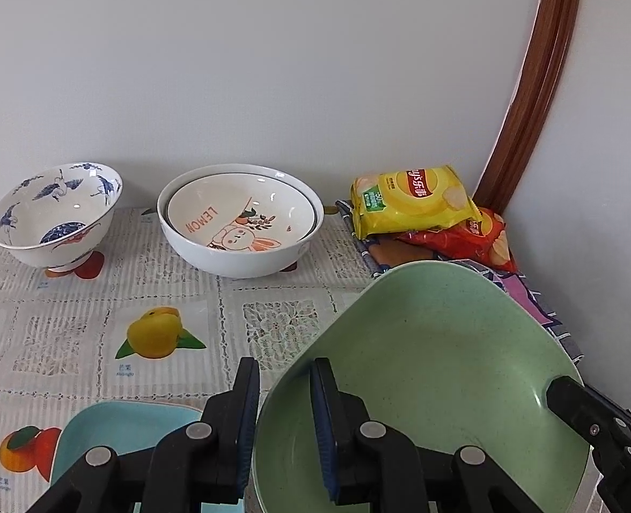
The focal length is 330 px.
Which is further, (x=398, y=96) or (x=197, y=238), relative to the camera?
(x=398, y=96)

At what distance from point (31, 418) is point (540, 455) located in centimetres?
38.1

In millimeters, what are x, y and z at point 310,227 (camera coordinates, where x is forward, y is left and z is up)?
(388, 5, 34)

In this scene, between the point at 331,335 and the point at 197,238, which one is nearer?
the point at 331,335

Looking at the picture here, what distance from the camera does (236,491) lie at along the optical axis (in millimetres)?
60

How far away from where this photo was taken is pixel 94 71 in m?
0.31

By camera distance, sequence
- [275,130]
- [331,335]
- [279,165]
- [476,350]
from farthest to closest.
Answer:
[279,165] → [275,130] → [476,350] → [331,335]

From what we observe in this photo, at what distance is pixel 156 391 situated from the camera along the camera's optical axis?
25.1 cm

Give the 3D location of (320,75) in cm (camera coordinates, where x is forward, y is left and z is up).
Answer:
(42.6, -1.3, 26.2)

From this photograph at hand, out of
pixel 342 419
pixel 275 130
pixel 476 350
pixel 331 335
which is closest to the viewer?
pixel 342 419

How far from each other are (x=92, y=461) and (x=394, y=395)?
0.13m

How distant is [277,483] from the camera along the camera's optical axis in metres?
0.10

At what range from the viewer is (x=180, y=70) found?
35.8 centimetres

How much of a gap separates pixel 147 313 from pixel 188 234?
115 millimetres

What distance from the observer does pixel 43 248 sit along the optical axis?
0.808ft

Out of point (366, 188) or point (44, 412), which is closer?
point (44, 412)

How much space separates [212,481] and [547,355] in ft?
0.53

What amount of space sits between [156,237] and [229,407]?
37.6 cm

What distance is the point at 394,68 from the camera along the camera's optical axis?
1.465ft

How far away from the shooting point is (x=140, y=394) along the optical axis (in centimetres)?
24.5

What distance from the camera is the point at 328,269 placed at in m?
0.43

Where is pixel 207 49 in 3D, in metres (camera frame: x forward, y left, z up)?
(0.353, 0.131, 0.275)

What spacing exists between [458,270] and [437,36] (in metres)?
0.47
